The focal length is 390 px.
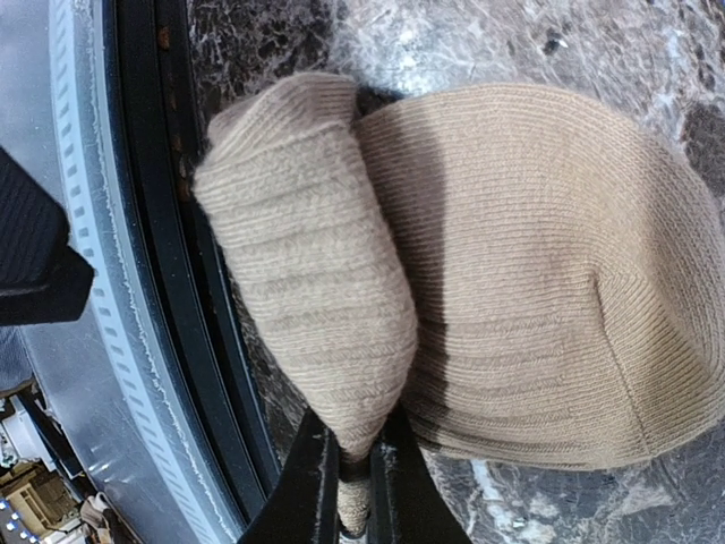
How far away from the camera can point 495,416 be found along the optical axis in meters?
0.073

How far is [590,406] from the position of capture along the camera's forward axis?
2.51 inches

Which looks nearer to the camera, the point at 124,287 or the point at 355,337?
the point at 355,337

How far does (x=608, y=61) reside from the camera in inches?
2.06

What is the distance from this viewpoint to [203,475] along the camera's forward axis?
0.176 m

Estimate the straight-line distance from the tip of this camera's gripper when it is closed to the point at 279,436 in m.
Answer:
0.067

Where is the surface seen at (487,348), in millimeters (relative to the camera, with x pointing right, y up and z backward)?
(26, -14, -69)

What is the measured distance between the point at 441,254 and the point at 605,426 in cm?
5.0

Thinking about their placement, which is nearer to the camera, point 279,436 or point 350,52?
point 350,52

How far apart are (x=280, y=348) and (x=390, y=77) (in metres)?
0.059

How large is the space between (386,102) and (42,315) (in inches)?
3.81

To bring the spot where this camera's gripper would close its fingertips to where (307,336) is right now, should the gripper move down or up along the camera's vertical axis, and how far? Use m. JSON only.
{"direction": "up", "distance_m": 0.019}

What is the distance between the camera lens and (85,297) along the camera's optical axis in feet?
0.270

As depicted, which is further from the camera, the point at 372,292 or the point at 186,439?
the point at 186,439

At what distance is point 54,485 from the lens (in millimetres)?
2885

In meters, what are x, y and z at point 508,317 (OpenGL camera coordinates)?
(0.029, -0.008, -0.066)

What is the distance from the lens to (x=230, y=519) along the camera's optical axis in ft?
0.613

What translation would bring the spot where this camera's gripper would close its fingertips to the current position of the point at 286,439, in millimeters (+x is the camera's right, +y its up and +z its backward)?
(-25, -31, -51)

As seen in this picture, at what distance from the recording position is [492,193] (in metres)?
0.064

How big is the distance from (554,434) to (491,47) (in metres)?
0.079

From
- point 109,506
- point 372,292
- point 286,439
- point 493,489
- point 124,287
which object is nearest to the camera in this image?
point 372,292

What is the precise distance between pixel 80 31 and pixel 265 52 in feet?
0.407

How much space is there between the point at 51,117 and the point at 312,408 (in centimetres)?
22.0

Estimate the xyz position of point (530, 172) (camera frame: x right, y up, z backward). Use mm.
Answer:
(31, 17, -61)

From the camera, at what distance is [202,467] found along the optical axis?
0.175 m

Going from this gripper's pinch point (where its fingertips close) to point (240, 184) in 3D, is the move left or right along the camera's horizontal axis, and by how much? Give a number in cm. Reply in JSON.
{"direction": "left", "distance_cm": 1.8}

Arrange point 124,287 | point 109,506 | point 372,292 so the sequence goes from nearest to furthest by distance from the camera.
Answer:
point 372,292 < point 124,287 < point 109,506
